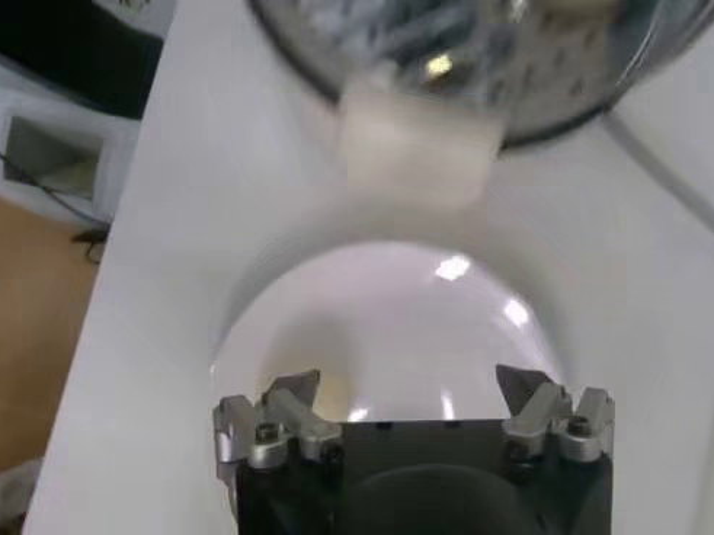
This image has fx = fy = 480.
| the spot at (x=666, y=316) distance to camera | 44.4 cm |
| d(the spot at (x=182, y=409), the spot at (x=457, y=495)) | 36.0 cm |
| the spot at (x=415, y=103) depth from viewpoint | 24.1 cm |
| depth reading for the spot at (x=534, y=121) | 30.0 cm |
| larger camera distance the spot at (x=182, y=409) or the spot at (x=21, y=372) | the spot at (x=21, y=372) |
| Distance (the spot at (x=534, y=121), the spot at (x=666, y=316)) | 27.7 cm |
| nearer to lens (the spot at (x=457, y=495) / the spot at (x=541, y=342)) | the spot at (x=457, y=495) |
